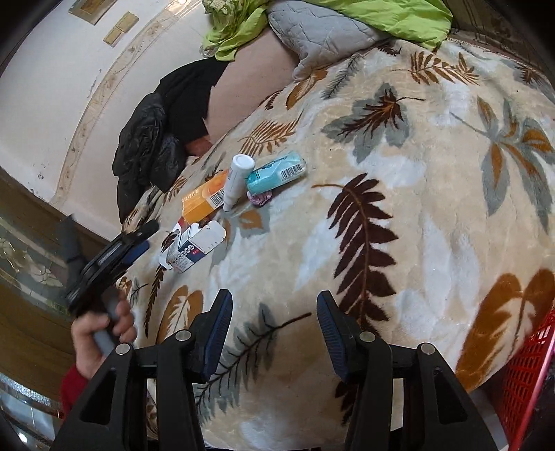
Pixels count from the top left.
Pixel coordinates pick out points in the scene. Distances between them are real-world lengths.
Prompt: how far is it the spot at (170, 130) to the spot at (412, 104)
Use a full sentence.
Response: As the crow flies, the spot at (170, 130) to the spot at (412, 104) is 68.0 cm.

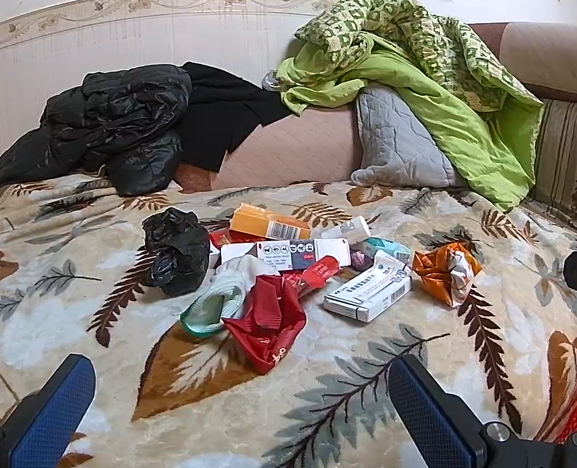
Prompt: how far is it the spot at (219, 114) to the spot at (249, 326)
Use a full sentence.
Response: As the crow flies, the spot at (219, 114) to the spot at (249, 326) is 65.9 cm.

